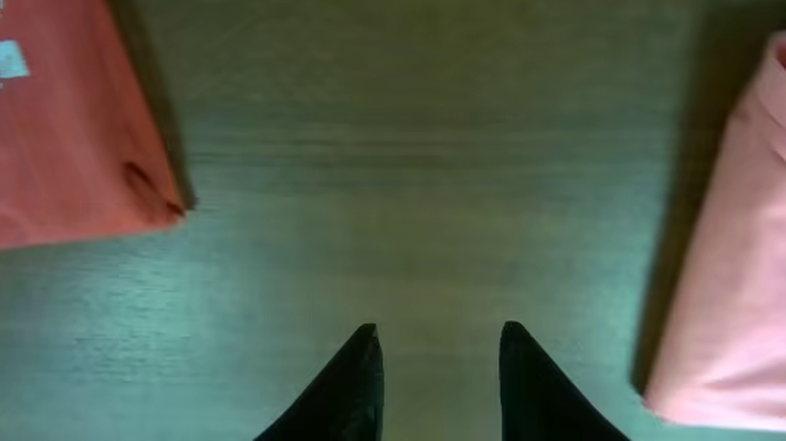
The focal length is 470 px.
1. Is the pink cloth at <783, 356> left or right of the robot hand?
Right
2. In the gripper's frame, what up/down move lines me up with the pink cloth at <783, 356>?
Down by 11.6 centimetres
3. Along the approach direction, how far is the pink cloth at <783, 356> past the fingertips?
10.7 centimetres
